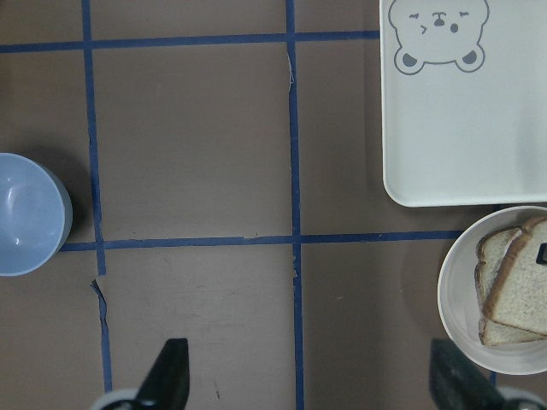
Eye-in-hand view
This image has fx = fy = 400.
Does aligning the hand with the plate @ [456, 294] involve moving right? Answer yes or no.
Yes.
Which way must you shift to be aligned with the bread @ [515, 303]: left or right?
right
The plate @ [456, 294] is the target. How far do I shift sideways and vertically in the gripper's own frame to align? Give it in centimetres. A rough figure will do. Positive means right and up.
21, -8
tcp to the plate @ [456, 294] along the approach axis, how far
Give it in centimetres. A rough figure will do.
31
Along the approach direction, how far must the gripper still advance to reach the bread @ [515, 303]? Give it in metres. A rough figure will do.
0.29
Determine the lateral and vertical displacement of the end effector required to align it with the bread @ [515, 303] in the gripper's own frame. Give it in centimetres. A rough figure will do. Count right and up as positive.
26, -9
